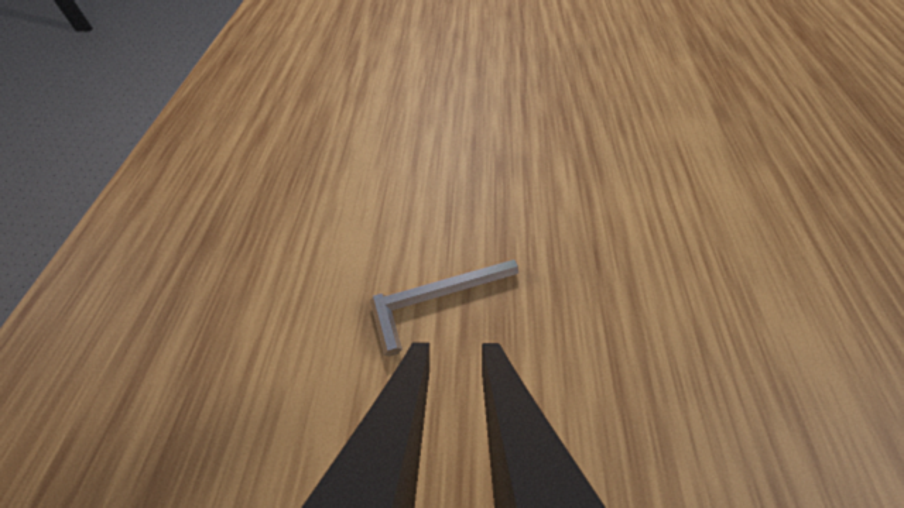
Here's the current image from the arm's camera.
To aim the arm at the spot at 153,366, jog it 0.146 m left and 0.030 m down.
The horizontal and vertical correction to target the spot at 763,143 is 0.218 m right and 0.082 m up.
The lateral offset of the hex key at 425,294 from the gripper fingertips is 0.016 m left.
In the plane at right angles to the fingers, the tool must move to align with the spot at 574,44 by 0.104 m right and 0.173 m up.
